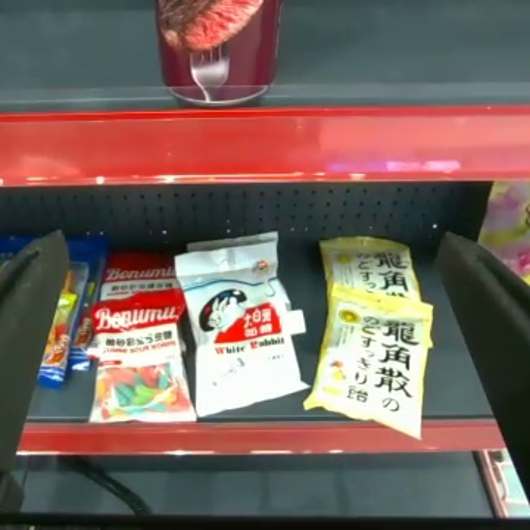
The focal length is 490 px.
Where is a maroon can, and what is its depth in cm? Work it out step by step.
Location: (220, 34)
Edge pixels: (161, 53), (276, 53)
Size in pixels = 276 - 161 = 115 px
Actual size ~ 5.9 cm
Distance = focal length * actual size / size in pixels = 490 * 5.9 / 115 = 25.1 cm
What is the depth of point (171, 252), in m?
0.74
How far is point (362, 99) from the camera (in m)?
0.26
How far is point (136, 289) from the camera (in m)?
0.67
